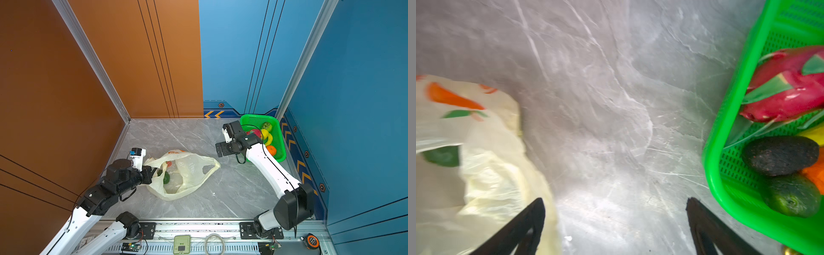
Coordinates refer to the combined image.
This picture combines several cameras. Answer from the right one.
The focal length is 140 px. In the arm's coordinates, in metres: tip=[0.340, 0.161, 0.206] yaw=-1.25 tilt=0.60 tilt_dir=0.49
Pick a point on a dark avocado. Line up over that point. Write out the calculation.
Dark avocado: pixel (780, 154)
Going straight down, the gripper lands at: (625, 163)
Gap right in the picture ≈ 0.225 m
Gap up in the picture ≈ 0.020 m
Picture right, in the arm's axes = (cos(yaw), sin(yaw)) = (cos(-1.25), sin(-1.25)) = (0.315, -0.949)
Picture up, in the arm's axes = (-sin(yaw), cos(yaw)) = (0.949, 0.315)
Move = gap right × picture right + gap up × picture up = 0.225 × (0.315, -0.949) + 0.020 × (0.949, 0.315) = (0.090, -0.207) m
Goal = tip + move = (0.340, 0.161) + (0.090, -0.207) = (0.430, -0.046) m
Distance to move = √(0.090² + (-0.207)²) = 0.226 m
Lined up already (within 0.02 m)? 0.226 ≥ 0.02, so no
